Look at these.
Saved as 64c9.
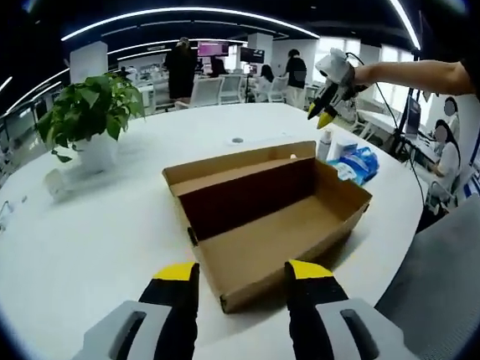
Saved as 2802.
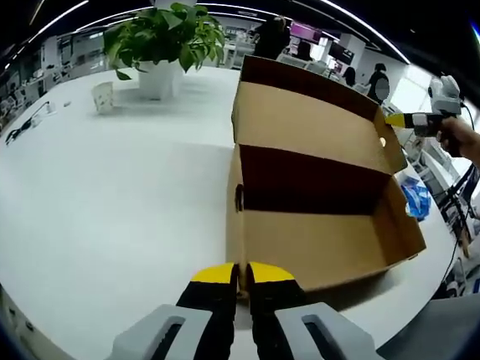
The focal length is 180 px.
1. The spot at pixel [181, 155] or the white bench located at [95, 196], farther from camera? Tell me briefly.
It would be the spot at pixel [181, 155].
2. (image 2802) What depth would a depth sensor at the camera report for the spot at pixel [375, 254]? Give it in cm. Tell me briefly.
It's roughly 19.9 cm from the lens.
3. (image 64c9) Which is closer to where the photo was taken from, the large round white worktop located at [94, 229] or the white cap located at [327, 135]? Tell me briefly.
Closer: the large round white worktop
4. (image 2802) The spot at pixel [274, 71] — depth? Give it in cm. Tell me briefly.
Approximately 24.2 cm.
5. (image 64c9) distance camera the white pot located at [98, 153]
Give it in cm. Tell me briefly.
Around 39.5 cm.
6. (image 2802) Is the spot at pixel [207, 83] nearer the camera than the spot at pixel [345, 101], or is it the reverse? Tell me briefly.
The spot at pixel [345, 101] is in front.
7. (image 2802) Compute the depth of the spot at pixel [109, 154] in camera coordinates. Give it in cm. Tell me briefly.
Approximately 27.0 cm.
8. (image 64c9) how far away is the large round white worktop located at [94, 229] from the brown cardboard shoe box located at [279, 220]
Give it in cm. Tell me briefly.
My estimate is 38.3 cm.
